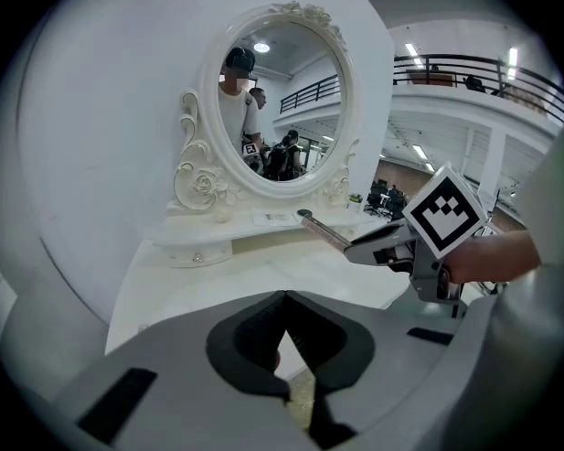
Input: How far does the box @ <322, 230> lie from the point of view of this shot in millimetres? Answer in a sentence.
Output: The estimated depth of the box @ <322, 230> from the camera is 249 millimetres.
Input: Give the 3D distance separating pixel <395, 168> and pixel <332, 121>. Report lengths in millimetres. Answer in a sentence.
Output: Pixel <395, 168> and pixel <332, 121> sit about 2751 millimetres from each other.
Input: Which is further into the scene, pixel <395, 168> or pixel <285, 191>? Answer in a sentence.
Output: In terms of distance to the camera, between pixel <395, 168> and pixel <285, 191> the larger belongs to pixel <395, 168>.
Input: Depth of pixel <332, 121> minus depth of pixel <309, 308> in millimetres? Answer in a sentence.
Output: Along the depth axis, pixel <332, 121> lies beyond pixel <309, 308> by 3530 millimetres.
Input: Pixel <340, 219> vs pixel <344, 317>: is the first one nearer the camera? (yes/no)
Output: no
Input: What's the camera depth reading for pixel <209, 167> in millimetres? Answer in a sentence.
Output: The photo places pixel <209, 167> at a depth of 330 millimetres.
